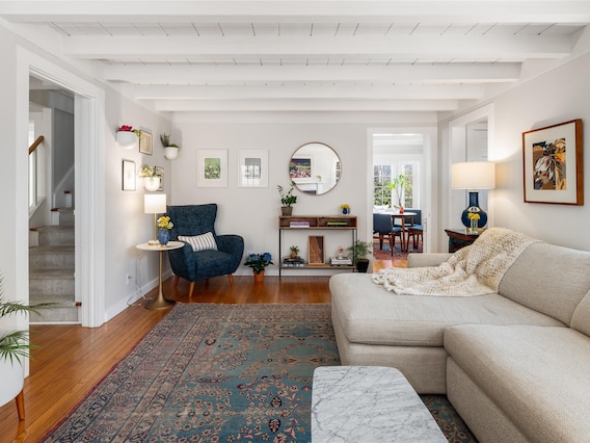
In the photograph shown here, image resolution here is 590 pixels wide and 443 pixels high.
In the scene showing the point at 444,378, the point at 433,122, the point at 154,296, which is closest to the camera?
the point at 444,378

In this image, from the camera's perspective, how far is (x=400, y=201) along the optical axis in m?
9.12

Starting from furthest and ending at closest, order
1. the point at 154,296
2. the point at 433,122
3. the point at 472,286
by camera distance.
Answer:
the point at 433,122 → the point at 154,296 → the point at 472,286

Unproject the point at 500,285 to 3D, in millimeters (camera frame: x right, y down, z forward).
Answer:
(1486, 463, 2648)

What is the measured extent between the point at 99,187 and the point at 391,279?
2691 mm

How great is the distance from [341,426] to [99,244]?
287cm

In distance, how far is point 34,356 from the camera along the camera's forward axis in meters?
2.67

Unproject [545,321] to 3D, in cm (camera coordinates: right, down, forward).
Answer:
(144, 58, 211)

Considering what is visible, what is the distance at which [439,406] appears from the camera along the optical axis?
6.73 ft

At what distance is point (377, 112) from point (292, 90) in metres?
1.78

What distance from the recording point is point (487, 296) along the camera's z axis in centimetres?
256

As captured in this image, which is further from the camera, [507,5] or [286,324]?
[286,324]

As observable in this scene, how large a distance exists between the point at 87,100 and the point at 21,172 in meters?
1.21

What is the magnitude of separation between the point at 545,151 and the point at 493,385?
2.31 meters

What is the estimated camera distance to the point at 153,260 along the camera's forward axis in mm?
4644

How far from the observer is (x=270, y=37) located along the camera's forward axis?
9.02ft

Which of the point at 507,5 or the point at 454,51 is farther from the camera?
the point at 454,51

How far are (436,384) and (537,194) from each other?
2.00 metres

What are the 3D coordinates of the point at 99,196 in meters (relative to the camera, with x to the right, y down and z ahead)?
(-1.80, -0.23, 3.28)

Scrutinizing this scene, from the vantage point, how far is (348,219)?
5174 millimetres

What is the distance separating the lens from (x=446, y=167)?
4.89 metres

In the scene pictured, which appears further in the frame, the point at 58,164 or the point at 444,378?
the point at 58,164

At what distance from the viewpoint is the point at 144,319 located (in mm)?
3442
